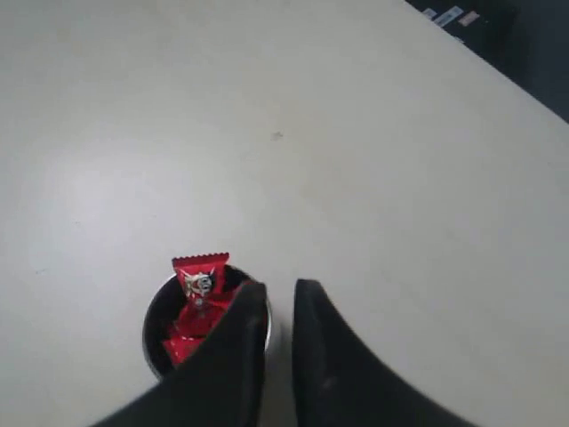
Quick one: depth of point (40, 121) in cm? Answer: Roughly 37.1 cm.
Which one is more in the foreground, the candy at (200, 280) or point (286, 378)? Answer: Closer: the candy at (200, 280)
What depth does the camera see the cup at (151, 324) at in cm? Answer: Close to 22.1 cm.
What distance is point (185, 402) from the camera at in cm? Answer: Approximately 6.4 cm.
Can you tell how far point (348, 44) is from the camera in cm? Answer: The camera is 39.9 cm from point (348, 44).
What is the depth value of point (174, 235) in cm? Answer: Estimated at 32.1 cm.
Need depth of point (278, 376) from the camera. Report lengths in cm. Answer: 27.8 cm or so.
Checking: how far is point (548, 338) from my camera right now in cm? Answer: About 28.5 cm.
